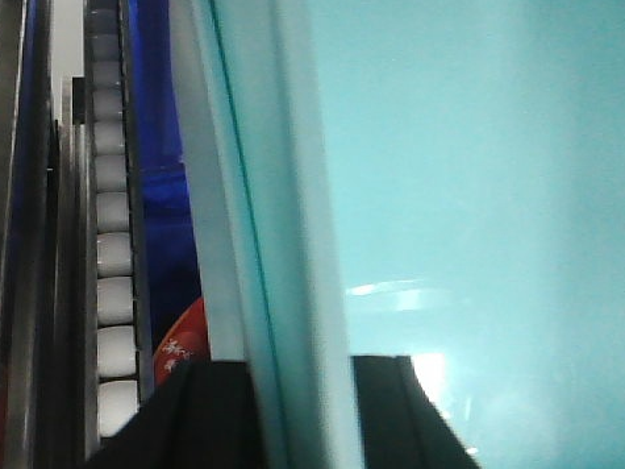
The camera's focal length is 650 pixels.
Question: what is distance of the pale cyan-blue bin at (495, 186) to the camera
No need to be exact.
Answer: Depth: 22 centimetres.

Question: Who's closer to the camera, point (288, 100) or point (404, 119)?
Answer: Going with point (288, 100).

Question: Point (319, 374) and point (395, 42): which one is nearer to the camera?
Answer: point (319, 374)

Question: Range to point (388, 419)? No need to be exact.
Answer: It's roughly 9 centimetres from the lens.

Question: What's the range from the camera to point (403, 440)? No need to be exact.
Answer: I'd estimate 8 centimetres.

Question: If I'm looking through this camera, how far away is point (167, 452)? No need to be exact.
Answer: Around 8 centimetres.

Question: Can you estimate how far the pale cyan-blue bin at (495, 186) is from point (167, 452)? No need to be exact.
Answer: Around 17 centimetres.

